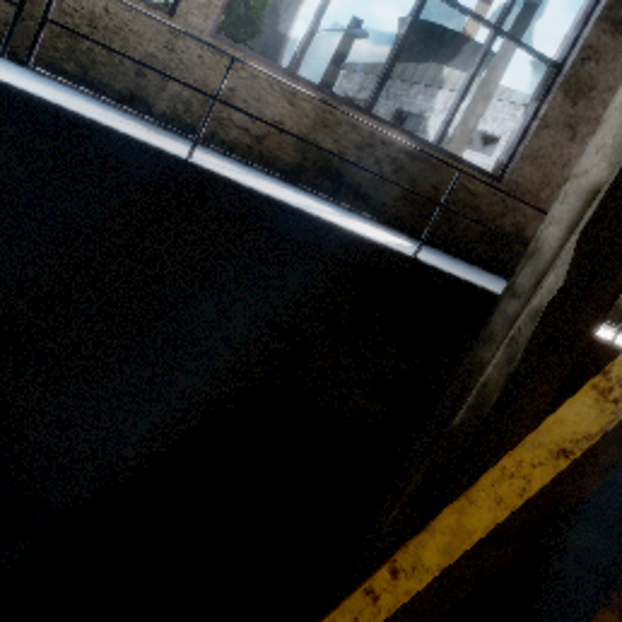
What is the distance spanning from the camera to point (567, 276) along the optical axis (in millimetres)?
5537

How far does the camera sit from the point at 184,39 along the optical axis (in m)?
6.77

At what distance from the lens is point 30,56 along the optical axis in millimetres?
4012

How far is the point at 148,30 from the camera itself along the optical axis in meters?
6.59

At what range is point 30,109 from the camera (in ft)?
13.8

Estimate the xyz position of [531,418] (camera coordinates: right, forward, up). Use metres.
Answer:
(1.48, 5.86, -0.74)

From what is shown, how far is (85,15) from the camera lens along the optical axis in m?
6.31

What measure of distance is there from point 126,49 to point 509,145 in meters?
4.41

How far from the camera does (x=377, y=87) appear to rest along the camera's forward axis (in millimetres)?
7864

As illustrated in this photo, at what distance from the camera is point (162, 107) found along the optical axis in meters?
6.90

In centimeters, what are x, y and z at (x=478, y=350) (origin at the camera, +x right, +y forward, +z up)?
(115, 593, -27)

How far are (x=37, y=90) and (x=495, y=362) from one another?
3.62 meters

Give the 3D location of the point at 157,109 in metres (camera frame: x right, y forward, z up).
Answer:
(-1.43, 6.89, 1.86)

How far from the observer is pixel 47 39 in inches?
246
